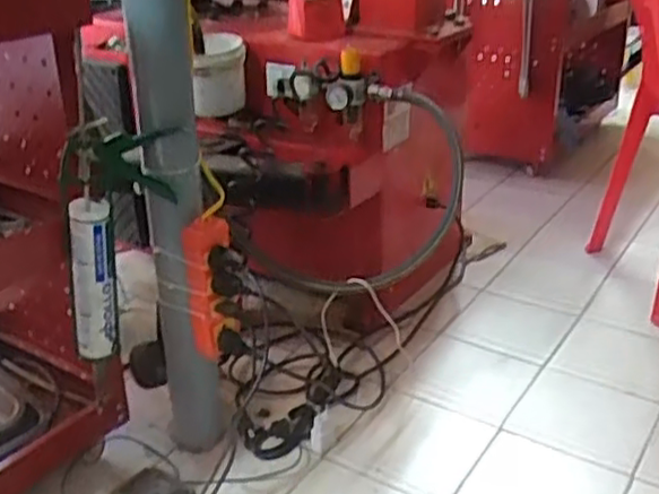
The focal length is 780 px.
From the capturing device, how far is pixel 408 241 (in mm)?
1541

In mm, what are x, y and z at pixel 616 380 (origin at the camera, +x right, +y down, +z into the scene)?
(478, 222, 1311)

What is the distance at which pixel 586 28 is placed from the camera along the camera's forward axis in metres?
2.062

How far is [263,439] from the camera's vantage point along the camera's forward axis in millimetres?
1170

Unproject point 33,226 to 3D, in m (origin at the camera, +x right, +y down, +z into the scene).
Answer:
(-0.395, -0.027, 1.033)

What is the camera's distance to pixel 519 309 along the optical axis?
1.526 metres

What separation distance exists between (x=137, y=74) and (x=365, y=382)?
62.9cm

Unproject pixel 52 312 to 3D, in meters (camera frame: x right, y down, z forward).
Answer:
(-0.407, 0.096, 1.140)

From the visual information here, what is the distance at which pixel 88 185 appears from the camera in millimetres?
918

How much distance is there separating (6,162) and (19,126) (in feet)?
0.222

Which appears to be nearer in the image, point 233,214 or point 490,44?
point 233,214

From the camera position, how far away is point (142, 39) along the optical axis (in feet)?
2.944

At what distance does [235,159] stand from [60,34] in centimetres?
45.2

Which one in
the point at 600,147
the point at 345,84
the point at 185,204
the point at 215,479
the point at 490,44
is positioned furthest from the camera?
the point at 600,147

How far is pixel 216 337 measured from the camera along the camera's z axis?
3.443 feet

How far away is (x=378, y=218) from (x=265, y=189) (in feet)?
0.901

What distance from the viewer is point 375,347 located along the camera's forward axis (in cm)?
137.6

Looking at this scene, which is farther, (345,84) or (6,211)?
(345,84)

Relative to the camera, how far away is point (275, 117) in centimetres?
128.1

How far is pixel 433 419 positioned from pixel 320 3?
0.683m

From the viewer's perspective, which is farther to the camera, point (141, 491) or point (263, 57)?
point (263, 57)

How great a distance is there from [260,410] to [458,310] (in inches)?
18.26

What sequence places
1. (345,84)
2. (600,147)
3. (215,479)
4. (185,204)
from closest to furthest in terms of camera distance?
(185,204) < (215,479) < (345,84) < (600,147)
